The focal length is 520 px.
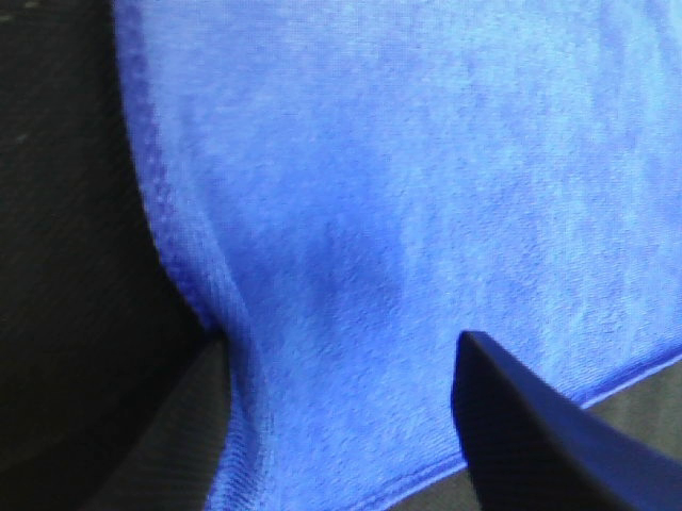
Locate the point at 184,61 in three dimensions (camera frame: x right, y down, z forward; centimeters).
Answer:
(-3.1, -3.4, 10.5)

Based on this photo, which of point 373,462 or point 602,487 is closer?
point 602,487

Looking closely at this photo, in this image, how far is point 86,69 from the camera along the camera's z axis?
9.7 cm

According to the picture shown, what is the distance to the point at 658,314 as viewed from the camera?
250 millimetres

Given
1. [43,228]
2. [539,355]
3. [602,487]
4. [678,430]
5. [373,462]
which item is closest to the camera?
[602,487]

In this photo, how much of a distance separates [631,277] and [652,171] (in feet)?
0.152

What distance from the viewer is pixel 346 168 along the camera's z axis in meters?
0.133

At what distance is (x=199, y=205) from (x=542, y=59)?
0.412 ft

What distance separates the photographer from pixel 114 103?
0.101 m

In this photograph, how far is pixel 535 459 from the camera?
7.9 centimetres

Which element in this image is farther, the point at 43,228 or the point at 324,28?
the point at 324,28

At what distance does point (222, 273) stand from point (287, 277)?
0.67 inches

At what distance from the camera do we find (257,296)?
0.406 feet

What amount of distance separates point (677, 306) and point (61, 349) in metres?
0.273

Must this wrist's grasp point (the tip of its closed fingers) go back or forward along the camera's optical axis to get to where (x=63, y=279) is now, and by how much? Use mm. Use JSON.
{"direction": "back", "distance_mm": 22}

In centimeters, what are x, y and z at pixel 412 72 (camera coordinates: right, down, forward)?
(2.0, -4.3, 14.1)

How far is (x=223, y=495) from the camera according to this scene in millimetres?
126

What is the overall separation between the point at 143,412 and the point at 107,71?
0.062 m

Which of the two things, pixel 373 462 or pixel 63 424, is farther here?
pixel 373 462

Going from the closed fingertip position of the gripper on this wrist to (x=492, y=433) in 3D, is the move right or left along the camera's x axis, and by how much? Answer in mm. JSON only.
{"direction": "right", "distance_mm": 28}

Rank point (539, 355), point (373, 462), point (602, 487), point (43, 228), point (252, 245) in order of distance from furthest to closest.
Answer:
point (539, 355)
point (373, 462)
point (252, 245)
point (43, 228)
point (602, 487)

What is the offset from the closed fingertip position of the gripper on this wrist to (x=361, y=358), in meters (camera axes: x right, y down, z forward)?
(0.006, 0.003, 0.025)

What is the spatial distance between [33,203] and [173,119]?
0.097 ft

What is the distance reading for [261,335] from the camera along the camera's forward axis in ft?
0.414

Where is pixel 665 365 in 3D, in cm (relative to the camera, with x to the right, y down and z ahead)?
(15.7, 6.4, 25.5)

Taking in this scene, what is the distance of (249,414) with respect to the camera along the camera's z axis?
0.128 m

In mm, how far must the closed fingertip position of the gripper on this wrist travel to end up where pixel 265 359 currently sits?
19
